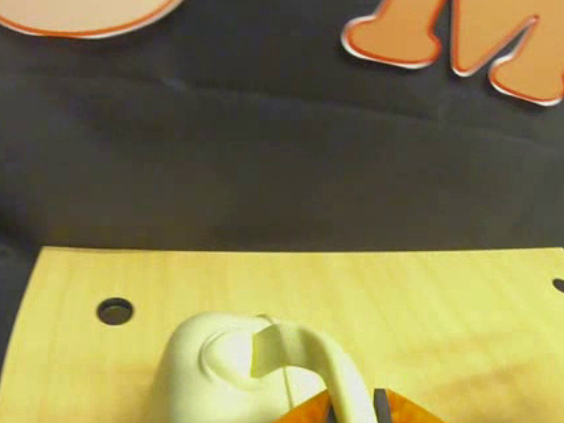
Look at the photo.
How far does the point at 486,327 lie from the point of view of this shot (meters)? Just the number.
0.620
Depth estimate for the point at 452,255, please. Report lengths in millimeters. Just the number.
787
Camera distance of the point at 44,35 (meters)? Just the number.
0.373
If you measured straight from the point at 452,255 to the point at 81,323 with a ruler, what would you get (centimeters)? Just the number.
68.0
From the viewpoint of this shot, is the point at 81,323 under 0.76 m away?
Yes
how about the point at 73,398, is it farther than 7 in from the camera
Yes
